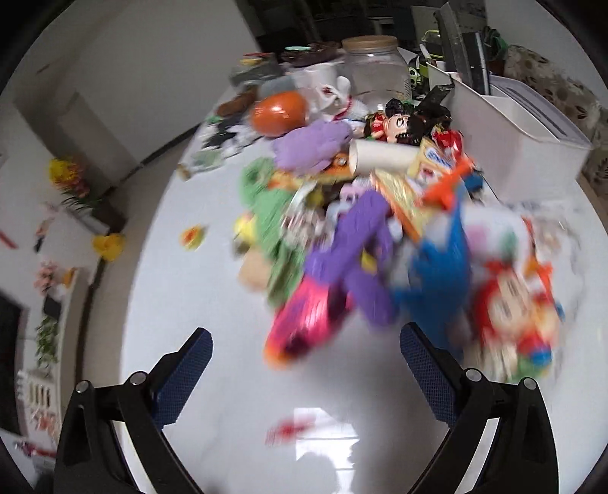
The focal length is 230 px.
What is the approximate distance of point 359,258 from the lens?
163 millimetres

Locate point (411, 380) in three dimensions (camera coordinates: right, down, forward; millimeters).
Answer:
(85, 94, 159)

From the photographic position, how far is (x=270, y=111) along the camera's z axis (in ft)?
1.05

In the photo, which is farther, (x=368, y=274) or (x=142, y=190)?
(x=142, y=190)

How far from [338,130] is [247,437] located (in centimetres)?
35.1

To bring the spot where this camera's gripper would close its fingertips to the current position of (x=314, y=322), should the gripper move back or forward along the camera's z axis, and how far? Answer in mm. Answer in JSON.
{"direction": "forward", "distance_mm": 41}

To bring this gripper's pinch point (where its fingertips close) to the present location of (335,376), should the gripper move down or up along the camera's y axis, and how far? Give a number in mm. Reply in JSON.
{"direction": "down", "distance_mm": 59}

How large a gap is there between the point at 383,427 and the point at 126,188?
401.0cm

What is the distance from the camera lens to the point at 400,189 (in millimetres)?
181

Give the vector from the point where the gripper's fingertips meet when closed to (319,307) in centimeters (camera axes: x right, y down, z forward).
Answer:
(0.9, -0.4, 4.1)

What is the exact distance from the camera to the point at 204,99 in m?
2.20

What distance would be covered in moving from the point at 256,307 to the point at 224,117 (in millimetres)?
488

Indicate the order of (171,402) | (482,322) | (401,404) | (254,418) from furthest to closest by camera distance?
(254,418), (401,404), (482,322), (171,402)

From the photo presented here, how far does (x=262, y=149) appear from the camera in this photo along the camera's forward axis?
381 mm

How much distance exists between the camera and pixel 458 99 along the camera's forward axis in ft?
0.63

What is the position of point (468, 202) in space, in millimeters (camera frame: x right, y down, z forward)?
(117, -44, 135)

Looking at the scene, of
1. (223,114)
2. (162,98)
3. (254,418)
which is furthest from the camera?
(162,98)

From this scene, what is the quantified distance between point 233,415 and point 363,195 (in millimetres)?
233

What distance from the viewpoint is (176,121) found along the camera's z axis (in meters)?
2.36

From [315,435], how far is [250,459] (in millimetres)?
72

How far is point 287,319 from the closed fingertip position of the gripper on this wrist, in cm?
5.1

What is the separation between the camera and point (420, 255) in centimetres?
14.3

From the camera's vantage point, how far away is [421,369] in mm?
84

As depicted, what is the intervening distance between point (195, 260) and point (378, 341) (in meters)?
0.25

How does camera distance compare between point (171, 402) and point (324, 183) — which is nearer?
point (171, 402)

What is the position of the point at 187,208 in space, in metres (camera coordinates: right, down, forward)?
(-0.211, -0.098, 0.368)

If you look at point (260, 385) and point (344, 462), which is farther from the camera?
point (260, 385)
